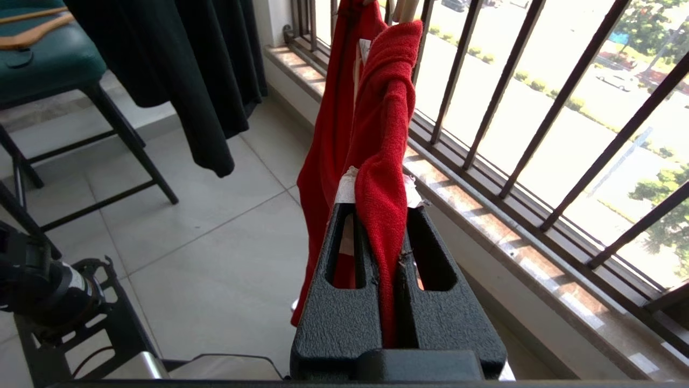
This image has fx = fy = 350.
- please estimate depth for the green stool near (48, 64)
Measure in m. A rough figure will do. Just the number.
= 0.80
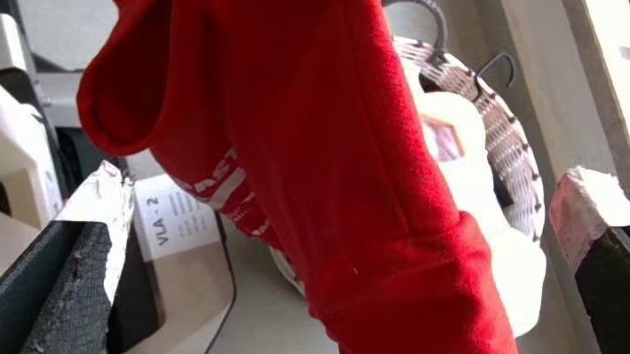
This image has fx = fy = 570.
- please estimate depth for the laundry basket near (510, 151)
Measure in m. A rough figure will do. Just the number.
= 0.73
